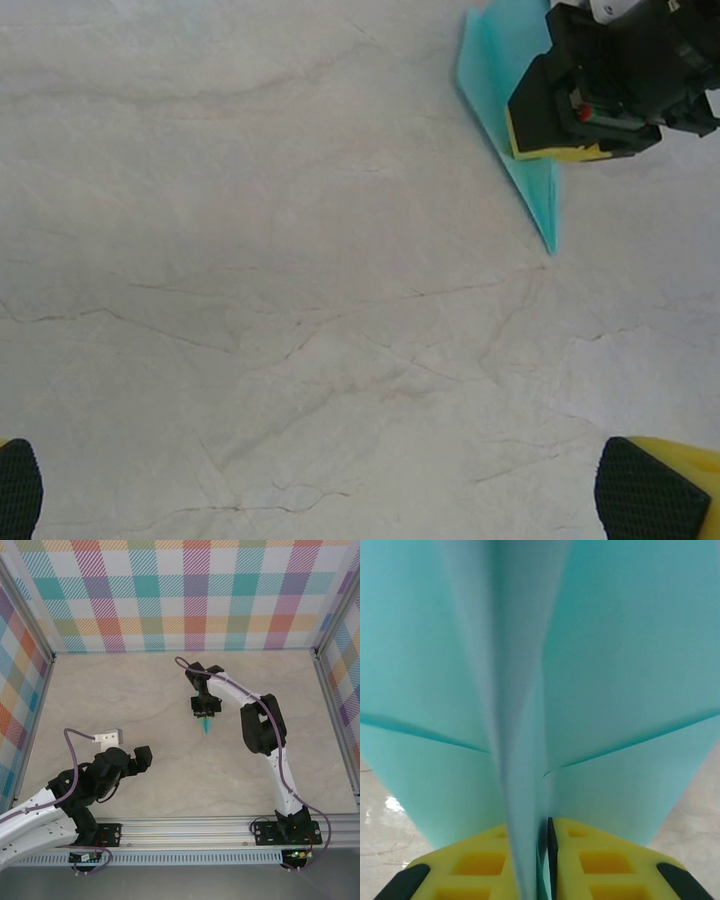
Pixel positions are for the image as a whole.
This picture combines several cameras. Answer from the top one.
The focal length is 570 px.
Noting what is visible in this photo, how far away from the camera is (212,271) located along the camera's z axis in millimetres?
274

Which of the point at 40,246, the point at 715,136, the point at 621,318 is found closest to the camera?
the point at 40,246

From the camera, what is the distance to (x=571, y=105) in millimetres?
310

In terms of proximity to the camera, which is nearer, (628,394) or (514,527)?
(514,527)

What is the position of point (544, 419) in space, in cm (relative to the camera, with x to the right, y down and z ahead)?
(10.1, 8.2, 32.6)

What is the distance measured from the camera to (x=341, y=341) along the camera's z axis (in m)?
0.29

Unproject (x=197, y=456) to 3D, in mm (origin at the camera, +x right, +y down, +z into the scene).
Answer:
(-69, 79, 239)

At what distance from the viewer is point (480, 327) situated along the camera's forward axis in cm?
33.2

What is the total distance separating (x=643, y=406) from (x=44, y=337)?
0.34 metres

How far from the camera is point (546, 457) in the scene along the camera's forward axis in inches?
12.49

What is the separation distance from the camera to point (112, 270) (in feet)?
0.83

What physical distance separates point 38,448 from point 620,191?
41.0cm

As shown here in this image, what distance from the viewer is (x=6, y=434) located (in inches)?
8.31

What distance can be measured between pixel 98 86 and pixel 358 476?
0.774 feet

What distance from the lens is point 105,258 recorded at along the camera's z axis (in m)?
0.25

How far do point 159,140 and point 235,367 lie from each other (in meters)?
0.12

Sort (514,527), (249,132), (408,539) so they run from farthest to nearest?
(249,132) > (514,527) > (408,539)

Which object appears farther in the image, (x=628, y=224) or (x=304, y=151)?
(x=628, y=224)

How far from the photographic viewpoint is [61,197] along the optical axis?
255 mm

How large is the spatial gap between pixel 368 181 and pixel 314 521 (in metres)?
0.19

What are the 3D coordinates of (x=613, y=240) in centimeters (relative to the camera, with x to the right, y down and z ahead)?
(17.6, -2.1, 41.2)

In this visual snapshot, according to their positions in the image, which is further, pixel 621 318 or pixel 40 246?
pixel 621 318

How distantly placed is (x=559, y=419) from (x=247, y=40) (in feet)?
0.94
